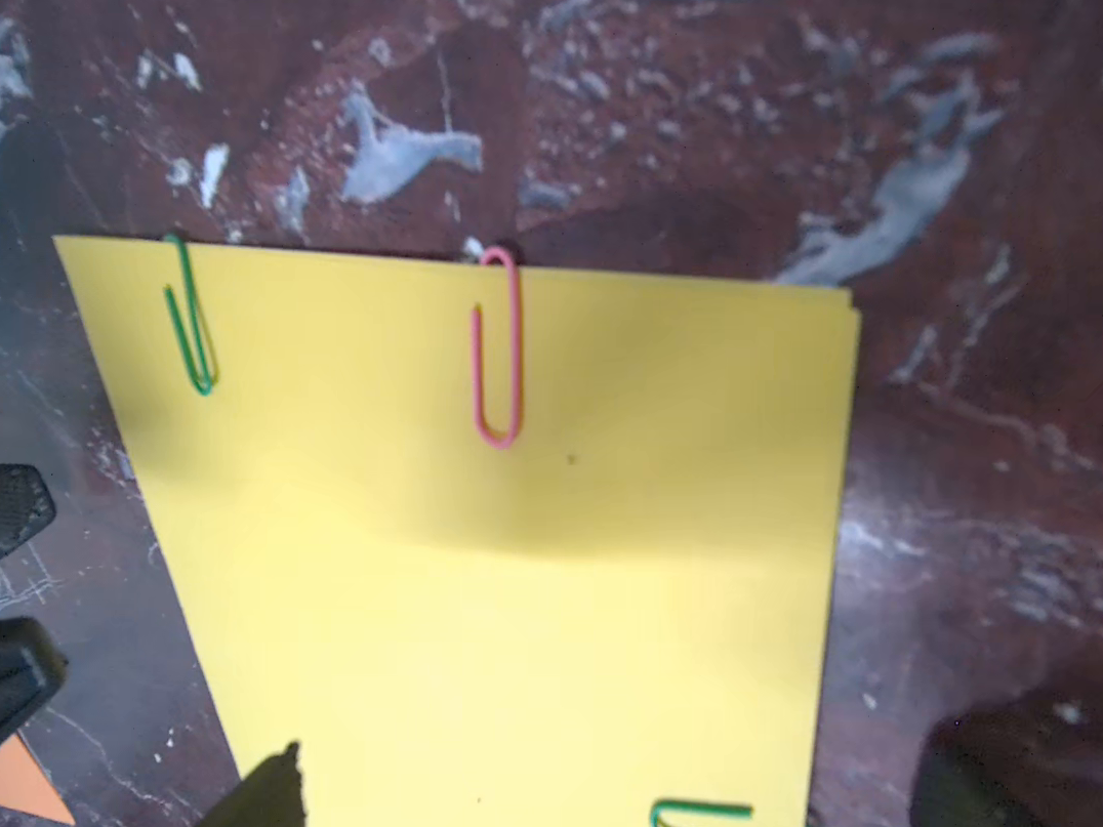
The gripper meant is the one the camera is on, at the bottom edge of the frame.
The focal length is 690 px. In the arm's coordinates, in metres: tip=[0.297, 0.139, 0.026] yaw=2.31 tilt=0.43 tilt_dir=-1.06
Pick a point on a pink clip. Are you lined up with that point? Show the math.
Pink clip: at (493, 257)
Going straight down, the gripper lands at: (661, 692)
Error right in the image ≈ -0.026 m
Error up in the image ≈ 0.064 m
Image right, in the arm's axes = (cos(yaw), sin(yaw)) = (cos(2.31), sin(2.31)) = (-0.674, 0.739)
Image up, in the arm's axes = (-sin(yaw), cos(yaw)) = (-0.739, -0.674)
Move = error right · image right + error up · image up = -0.026 · (-0.674, 0.739) + 0.064 · (-0.739, -0.674) = (-0.030, -0.062) m
New position = tip + move = (0.297, 0.139) + (-0.030, -0.062) = (0.267, 0.077) m
Length of the move = √((-0.030)² + (-0.062)²) = 0.069 m
Lined up (within 0.02 m)? 0.069 ≥ 0.02, so no
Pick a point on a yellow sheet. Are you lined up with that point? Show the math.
Yellow sheet: at (527, 632)
Going straight down, the gripper lands at: (661, 692)
Error right in the image ≈ -0.024 m
Error up in the image ≈ 0.003 m
Image right, in the arm's axes = (cos(yaw), sin(yaw)) = (cos(2.31), sin(2.31)) = (-0.674, 0.739)
Image up, in the arm's axes = (-sin(yaw), cos(yaw)) = (-0.739, -0.674)
Move = error right · image right + error up · image up = -0.024 · (-0.674, 0.739) + 0.003 · (-0.739, -0.674) = (0.014, -0.020) m
New position = tip + move = (0.297, 0.139) + (0.014, -0.020) = (0.311, 0.119) m
Length of the move = √(0.014² + (-0.020)²) = 0.024 m
Lined up (within 0.02 m)? 0.024 ≥ 0.02, so no
